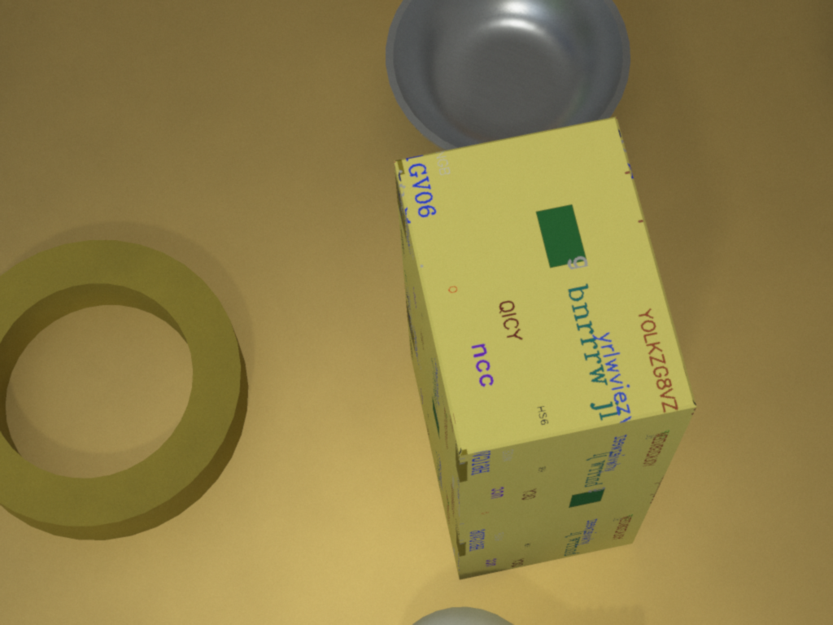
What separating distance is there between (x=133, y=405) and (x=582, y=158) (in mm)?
240

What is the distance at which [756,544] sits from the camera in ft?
2.019

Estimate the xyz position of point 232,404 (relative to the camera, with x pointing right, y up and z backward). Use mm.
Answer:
(-68, -34, -614)

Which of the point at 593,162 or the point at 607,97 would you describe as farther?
the point at 607,97

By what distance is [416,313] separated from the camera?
0.530m

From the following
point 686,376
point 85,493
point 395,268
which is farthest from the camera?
point 395,268

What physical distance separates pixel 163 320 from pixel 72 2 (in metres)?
0.150

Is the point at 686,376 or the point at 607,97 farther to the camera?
the point at 607,97

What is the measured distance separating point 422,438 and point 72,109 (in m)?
0.201

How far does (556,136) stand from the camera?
47.8 centimetres

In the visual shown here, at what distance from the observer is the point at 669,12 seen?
0.692 metres

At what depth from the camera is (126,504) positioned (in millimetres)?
602

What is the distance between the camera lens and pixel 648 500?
0.550m

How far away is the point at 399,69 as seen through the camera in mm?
663

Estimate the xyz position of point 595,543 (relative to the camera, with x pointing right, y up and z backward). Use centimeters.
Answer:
(6.4, -8.3, -60.0)

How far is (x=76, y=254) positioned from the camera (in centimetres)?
63.5

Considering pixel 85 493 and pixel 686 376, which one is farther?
pixel 85 493

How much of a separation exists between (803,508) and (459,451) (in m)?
0.220

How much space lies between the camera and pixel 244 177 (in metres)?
0.671

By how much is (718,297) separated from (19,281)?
0.269m

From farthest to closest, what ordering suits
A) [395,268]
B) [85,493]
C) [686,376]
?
1. [395,268]
2. [85,493]
3. [686,376]

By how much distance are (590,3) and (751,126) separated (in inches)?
3.23

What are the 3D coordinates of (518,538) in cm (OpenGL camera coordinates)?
(3.5, -7.7, -56.4)
